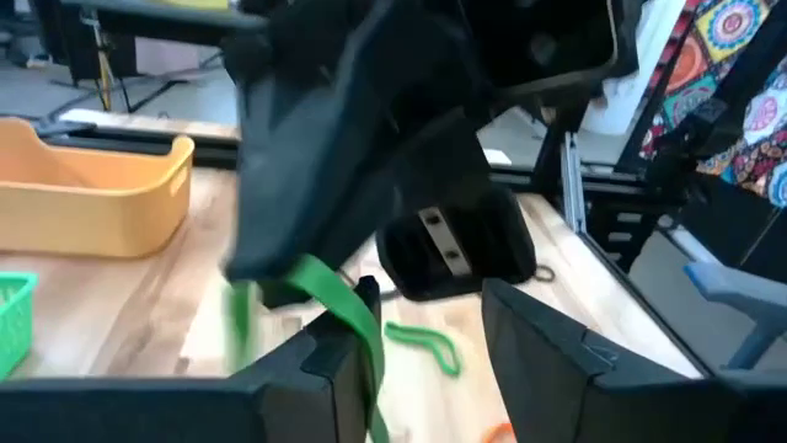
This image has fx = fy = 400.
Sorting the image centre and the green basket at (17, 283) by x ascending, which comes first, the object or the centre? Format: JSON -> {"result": "the object"}
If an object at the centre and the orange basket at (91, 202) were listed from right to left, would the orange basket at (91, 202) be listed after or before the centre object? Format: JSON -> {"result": "after"}
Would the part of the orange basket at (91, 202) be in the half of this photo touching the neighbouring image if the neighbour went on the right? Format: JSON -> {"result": "no"}
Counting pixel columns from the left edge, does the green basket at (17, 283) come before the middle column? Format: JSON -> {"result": "yes"}
